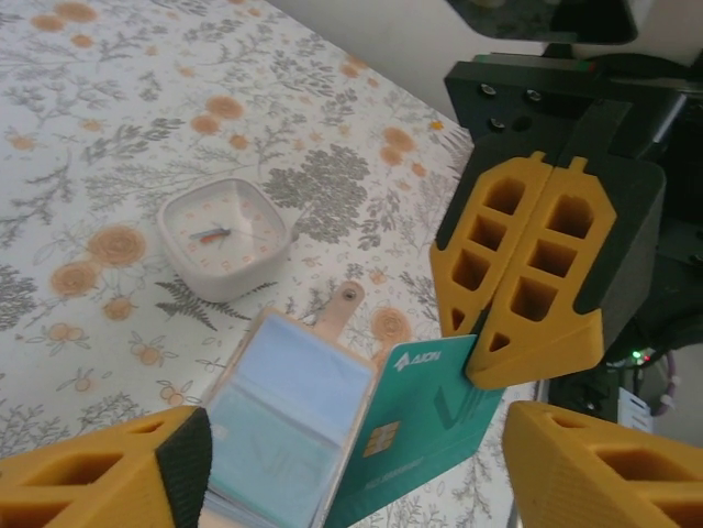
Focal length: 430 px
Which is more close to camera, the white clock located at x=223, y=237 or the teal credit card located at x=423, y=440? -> the teal credit card
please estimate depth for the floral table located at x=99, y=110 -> 41.5 centimetres
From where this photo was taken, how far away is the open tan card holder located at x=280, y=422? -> 29.8 centimetres
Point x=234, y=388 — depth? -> 29.3 centimetres
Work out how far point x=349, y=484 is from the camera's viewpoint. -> 10.0 centimetres
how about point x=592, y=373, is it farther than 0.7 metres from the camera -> no
